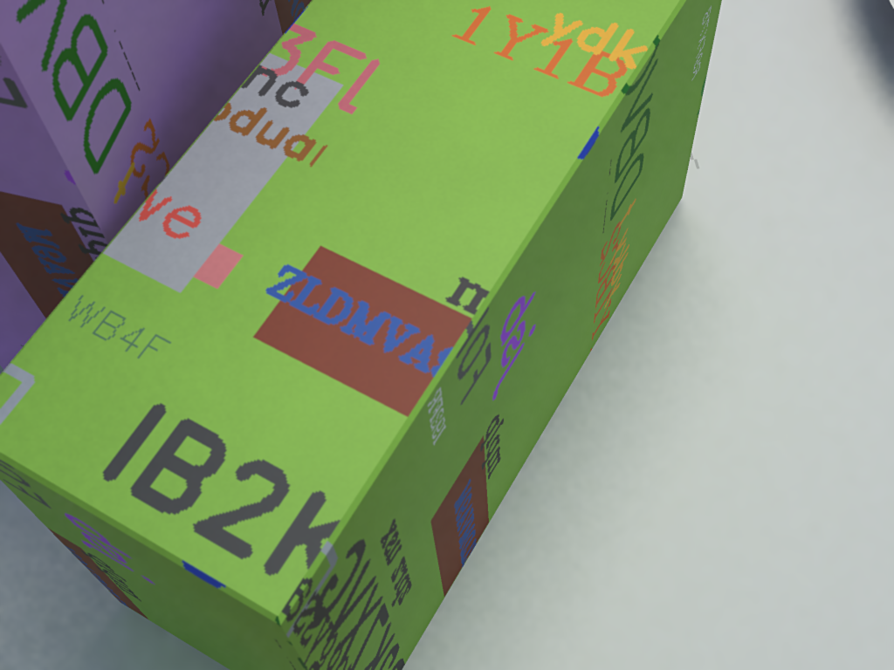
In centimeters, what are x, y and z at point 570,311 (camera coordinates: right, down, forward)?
(2.5, -0.5, 25.1)

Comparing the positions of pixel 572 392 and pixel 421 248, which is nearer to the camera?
pixel 421 248

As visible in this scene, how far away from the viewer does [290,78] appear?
0.22 m

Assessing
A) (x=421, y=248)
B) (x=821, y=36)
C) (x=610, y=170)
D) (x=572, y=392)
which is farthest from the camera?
(x=821, y=36)

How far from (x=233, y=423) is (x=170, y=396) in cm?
1.1

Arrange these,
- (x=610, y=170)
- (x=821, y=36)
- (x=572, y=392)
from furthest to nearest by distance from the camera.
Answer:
(x=821, y=36), (x=572, y=392), (x=610, y=170)

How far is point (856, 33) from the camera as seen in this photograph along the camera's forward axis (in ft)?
1.10

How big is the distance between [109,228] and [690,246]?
153 millimetres

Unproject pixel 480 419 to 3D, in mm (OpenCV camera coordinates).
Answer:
(6, 15, 222)

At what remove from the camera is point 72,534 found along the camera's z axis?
21.3 cm

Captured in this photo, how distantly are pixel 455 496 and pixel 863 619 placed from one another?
9.5 centimetres

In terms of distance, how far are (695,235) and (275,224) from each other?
0.14 m

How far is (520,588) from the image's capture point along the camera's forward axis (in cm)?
26.5

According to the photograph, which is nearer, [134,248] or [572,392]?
[134,248]

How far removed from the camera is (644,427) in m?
0.28

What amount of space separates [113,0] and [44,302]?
7.1cm

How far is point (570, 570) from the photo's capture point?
266 mm

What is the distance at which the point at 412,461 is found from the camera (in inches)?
7.64

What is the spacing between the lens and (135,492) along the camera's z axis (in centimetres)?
18.0

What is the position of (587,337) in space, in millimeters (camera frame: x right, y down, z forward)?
(32, 1, 280)

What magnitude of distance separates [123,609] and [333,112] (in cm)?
12.4

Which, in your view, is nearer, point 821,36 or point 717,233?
point 717,233

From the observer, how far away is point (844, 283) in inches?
11.71
